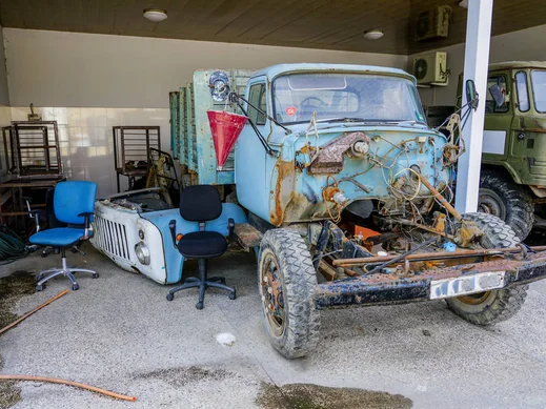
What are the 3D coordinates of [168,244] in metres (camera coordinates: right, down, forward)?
(-1.04, 0.40, 4.60)

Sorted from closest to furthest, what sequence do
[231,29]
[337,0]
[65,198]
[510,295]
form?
[510,295] → [65,198] → [337,0] → [231,29]

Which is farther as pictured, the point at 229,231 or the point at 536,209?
the point at 536,209

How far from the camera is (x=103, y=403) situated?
9.12 ft

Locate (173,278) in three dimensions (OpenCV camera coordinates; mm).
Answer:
(-1010, 744, 4641)

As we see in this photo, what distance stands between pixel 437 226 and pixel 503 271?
2.68 ft

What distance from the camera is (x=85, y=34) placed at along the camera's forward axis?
913 centimetres

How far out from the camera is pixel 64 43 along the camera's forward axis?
901 cm

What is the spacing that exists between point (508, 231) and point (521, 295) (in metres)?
0.50

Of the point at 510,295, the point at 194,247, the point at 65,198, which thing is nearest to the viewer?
the point at 510,295

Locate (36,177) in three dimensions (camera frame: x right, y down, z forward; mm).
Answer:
(-3323, -384, 6413)

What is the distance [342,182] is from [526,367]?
1.84 meters

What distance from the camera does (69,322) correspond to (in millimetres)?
3933

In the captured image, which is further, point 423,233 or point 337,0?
point 337,0

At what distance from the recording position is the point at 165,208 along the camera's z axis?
591 cm

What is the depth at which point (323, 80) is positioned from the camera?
4127mm

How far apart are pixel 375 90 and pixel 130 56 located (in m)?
6.83

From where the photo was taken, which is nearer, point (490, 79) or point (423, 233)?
point (423, 233)

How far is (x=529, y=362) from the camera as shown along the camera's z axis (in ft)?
10.9

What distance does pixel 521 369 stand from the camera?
323 cm

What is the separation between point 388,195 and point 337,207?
50 cm

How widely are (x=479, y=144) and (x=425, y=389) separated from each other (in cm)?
301

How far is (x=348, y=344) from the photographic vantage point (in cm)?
359
